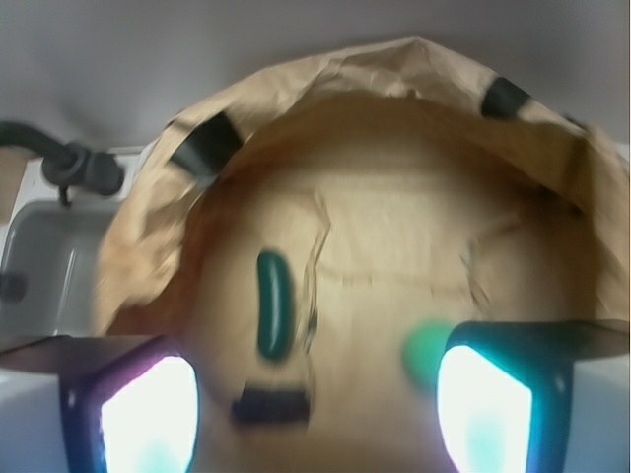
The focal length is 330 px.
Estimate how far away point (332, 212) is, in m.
0.24
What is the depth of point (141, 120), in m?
0.27
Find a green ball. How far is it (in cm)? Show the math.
Location: (424, 347)
Opposite edges: (414, 383), (433, 320)
Size in the image = √((433 − 414)² + (383 − 320)²) = 66 px
Physical size ≈ 4.1 cm
Depth = focal length × physical size / size in the image = 330 × 4.1 / 66 = 20.5 cm
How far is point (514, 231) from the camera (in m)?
0.21
